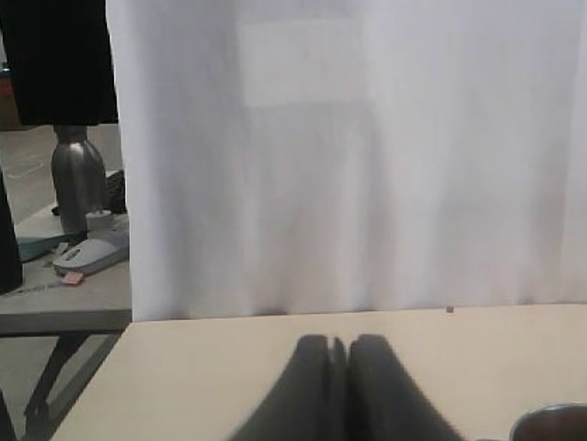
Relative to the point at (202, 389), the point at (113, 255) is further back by 16.5 inches.
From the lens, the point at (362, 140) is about 25.1 inches away.
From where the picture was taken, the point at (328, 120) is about 25.0 inches away.
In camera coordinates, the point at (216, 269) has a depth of 27.3 inches.
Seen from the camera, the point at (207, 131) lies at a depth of 25.5 inches.
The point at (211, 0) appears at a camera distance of 24.2 inches.
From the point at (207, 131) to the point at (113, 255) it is 16.2 inches.
